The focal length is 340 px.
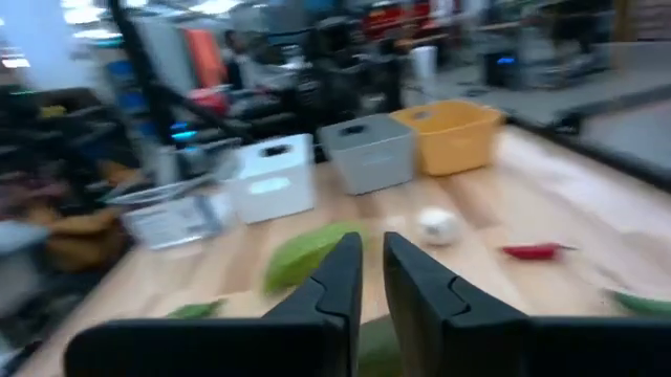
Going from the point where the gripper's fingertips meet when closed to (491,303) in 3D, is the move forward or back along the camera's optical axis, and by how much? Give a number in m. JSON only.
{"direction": "back", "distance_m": 0.047}

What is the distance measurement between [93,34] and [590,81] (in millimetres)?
6323

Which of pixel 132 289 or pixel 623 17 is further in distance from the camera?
pixel 623 17

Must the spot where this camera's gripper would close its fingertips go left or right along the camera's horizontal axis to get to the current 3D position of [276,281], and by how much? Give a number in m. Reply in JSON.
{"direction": "left", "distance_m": 0.078}

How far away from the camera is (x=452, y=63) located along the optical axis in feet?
18.073

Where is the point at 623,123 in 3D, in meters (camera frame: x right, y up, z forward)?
(2.457, 0.589, 2.911)

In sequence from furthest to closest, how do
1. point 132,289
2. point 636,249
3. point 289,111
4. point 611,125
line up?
point 611,125
point 289,111
point 132,289
point 636,249

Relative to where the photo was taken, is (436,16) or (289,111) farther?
(436,16)

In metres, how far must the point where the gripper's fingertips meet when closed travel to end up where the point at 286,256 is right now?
0.265

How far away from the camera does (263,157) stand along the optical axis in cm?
68.6

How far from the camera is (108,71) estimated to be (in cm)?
424.3

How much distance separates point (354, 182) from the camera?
534mm

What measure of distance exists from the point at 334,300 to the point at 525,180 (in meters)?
0.500

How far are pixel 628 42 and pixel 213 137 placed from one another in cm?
625.8

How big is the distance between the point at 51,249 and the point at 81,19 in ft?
13.570

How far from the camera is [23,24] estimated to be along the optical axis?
10.462ft

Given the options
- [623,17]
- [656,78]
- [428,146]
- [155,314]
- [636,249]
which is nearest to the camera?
[636,249]

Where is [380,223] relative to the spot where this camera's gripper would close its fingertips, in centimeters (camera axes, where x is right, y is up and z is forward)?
(4.3, -2.6, 35.0)

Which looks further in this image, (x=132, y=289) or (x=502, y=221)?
(x=132, y=289)

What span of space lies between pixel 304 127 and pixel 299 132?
0.023 metres

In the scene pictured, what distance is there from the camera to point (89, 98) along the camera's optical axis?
1247 millimetres

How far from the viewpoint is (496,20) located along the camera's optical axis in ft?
16.281

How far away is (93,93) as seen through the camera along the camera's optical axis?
4.146 feet

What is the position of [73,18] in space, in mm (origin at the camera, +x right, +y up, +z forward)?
(-3018, 1954, 3792)

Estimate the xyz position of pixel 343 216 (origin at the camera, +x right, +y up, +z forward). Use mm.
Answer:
(4, -38, 500)

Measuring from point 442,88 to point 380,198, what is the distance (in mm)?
5461

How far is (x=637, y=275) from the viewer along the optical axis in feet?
0.950
